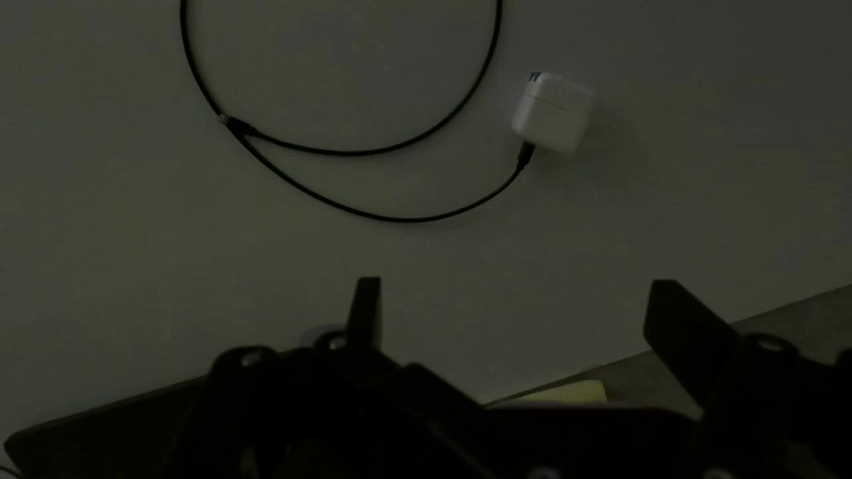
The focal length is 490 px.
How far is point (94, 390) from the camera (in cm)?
42.8
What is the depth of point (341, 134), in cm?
36.0
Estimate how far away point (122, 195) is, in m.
0.37
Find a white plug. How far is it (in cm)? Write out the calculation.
Location: (557, 102)
Edge pixels: (522, 99), (587, 126)
Size in pixels = √((587 - 522)² + (126 - 99)²) = 70 px
True size ≈ 4.7 cm
Depth = focal length × true size / size in pixels = 490 × 4.7 / 70 = 32.9 cm
